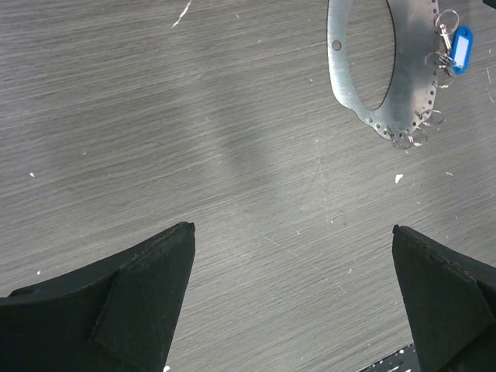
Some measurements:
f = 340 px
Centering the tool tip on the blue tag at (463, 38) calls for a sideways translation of seventeen centimetres right.
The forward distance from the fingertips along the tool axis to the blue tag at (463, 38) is twenty-five centimetres.
